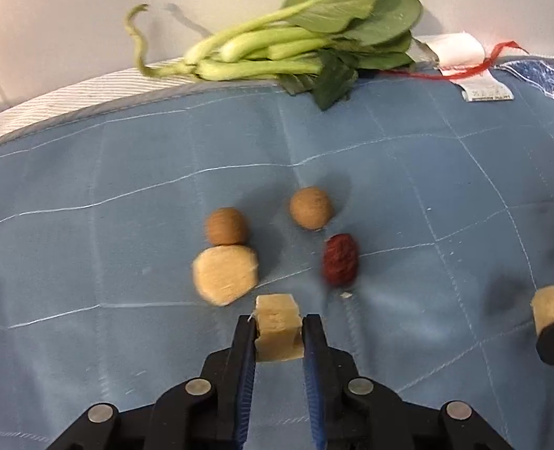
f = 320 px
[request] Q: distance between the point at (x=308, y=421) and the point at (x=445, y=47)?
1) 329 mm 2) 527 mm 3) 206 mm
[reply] 1
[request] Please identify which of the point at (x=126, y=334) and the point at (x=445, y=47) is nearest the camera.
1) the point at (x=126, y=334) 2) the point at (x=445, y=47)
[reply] 1
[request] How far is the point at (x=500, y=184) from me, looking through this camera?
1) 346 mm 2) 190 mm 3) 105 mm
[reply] 2
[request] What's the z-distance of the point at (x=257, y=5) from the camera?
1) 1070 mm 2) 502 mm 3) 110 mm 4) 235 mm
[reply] 4
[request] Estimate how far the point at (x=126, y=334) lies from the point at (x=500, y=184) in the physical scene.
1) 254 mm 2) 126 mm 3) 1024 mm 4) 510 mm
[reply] 1
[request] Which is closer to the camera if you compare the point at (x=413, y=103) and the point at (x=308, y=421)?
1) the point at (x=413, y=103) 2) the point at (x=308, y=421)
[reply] 2
